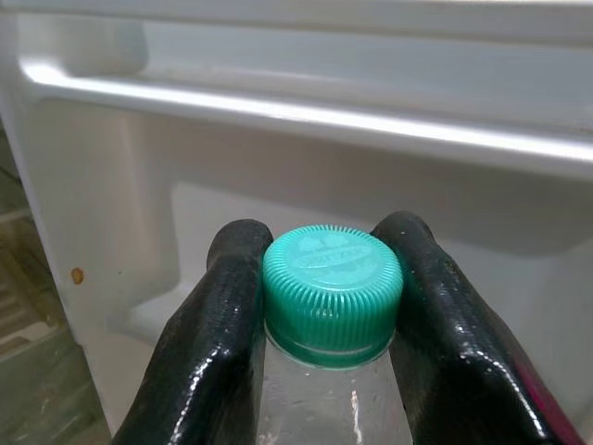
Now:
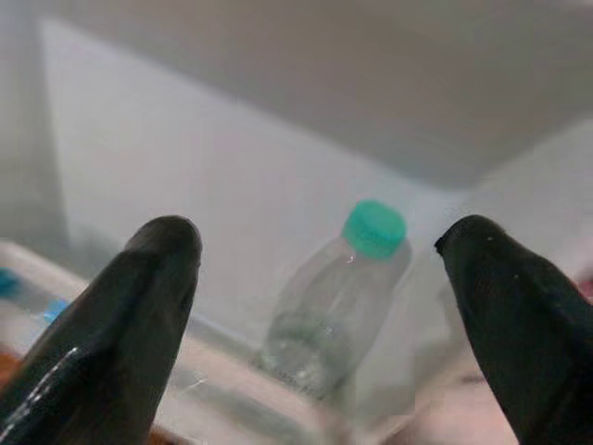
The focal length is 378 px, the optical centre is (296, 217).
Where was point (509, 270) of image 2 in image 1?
on the gripper
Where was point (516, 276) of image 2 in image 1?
on the gripper
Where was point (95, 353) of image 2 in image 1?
on the gripper
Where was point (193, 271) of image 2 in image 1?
on the gripper
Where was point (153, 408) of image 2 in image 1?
on the gripper
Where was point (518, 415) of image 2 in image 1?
on the gripper
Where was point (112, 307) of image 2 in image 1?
on the gripper
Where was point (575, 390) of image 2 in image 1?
on the gripper
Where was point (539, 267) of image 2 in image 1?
on the gripper
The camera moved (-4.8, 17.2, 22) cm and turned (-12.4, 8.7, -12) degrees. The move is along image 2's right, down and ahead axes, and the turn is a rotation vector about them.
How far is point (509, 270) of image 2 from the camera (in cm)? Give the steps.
Match in image 1: it moves with the camera, so can't triangulate
Estimated depth ≈ 7.5 cm
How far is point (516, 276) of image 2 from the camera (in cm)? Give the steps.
Match in image 1: it moves with the camera, so can't triangulate
Estimated depth ≈ 7.2 cm
